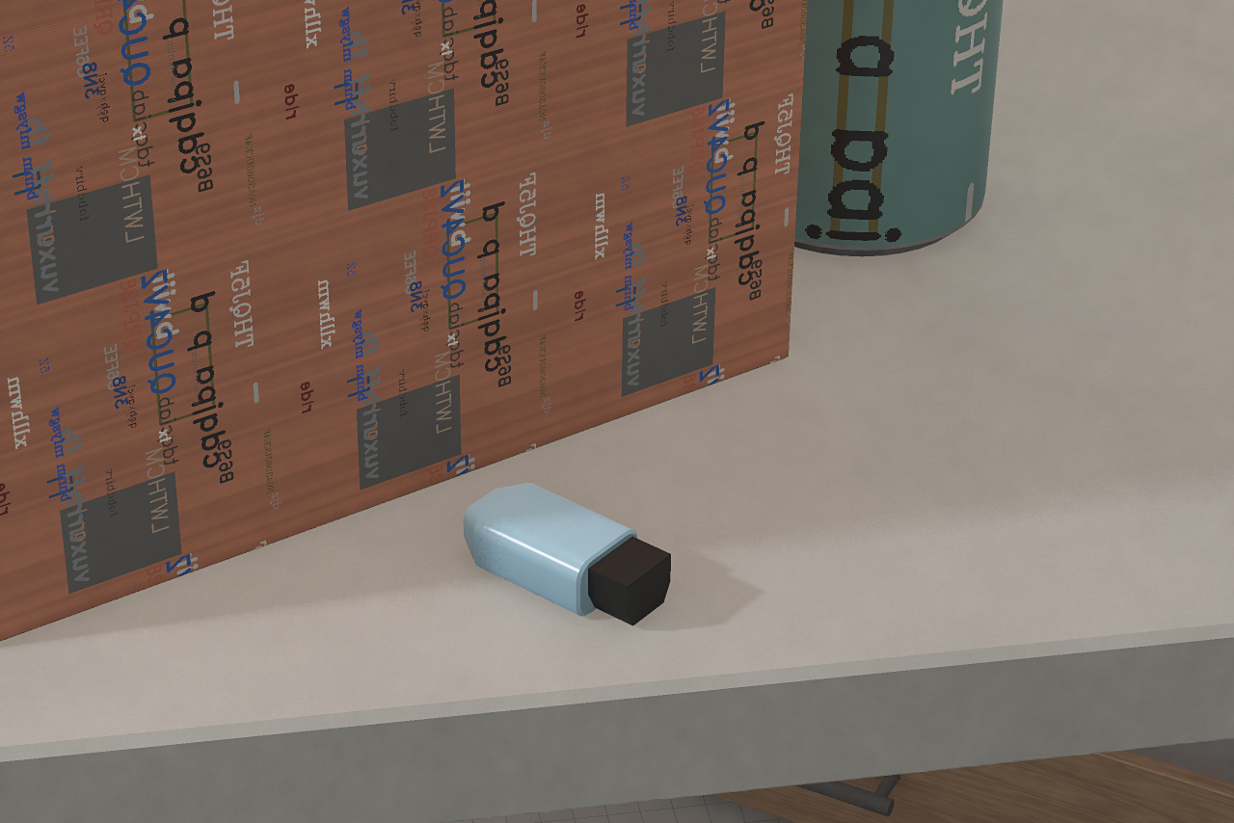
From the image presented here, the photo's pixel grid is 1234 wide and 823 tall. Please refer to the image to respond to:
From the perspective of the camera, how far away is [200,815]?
1.809ft

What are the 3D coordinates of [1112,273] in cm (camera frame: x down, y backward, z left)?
(-3.3, -69.2, -11.9)

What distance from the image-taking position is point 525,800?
1.850 ft

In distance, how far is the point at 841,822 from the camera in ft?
5.911

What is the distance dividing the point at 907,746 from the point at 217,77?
18.9cm

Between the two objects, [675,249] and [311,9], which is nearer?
[311,9]

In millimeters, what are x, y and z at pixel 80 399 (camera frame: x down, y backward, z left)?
(-2, -547, 102)

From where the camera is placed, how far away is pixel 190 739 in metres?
0.542

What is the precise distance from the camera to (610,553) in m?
0.570

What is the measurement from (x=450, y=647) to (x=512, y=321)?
76 mm

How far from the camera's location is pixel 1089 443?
629 mm

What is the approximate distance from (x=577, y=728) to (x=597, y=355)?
98mm

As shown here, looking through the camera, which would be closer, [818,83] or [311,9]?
[311,9]

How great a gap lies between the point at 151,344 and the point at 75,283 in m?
0.023

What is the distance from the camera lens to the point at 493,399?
60.9cm

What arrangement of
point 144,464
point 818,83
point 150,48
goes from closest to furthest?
point 150,48
point 144,464
point 818,83

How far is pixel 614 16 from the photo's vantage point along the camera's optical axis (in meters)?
0.580
